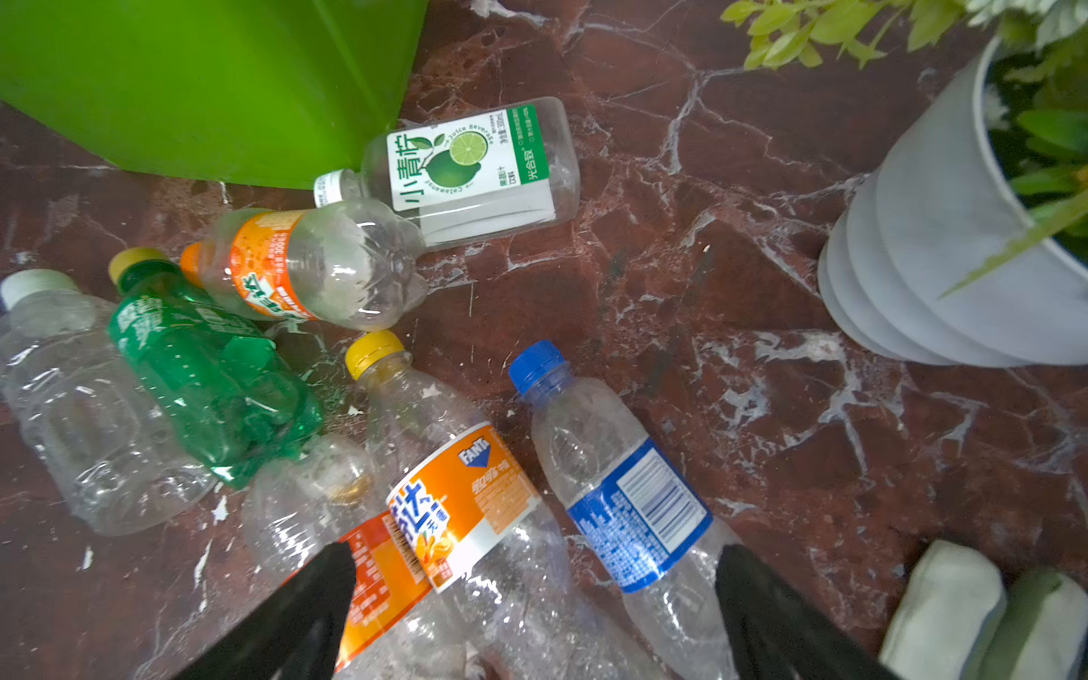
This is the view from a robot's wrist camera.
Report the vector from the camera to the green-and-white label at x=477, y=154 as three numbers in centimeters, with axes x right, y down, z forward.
(-3.1, -10.6, 22.9)
